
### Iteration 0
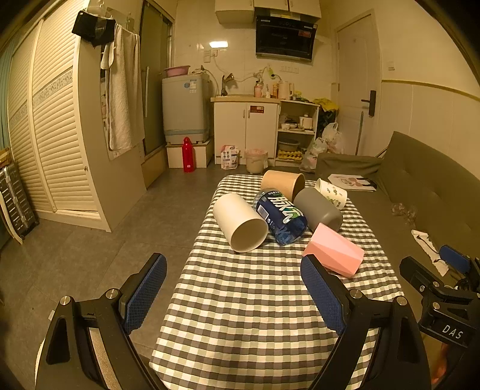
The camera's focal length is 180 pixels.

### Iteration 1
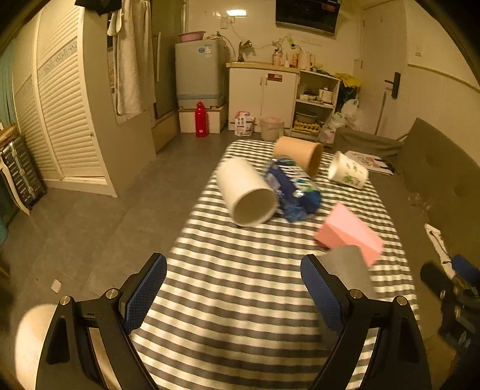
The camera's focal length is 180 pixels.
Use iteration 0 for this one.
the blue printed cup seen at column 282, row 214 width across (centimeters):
6
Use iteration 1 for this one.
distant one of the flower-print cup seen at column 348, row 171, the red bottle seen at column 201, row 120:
red bottle
